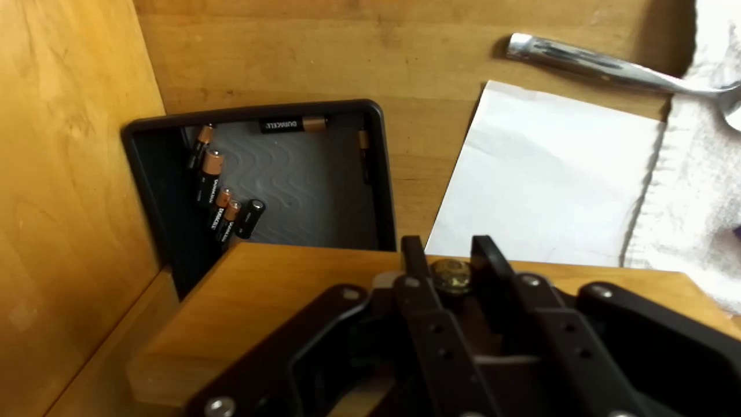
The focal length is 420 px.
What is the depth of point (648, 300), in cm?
11.7
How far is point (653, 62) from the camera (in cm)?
26.9
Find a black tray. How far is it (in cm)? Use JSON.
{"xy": [255, 109], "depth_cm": 26.0}
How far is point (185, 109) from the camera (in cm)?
31.8
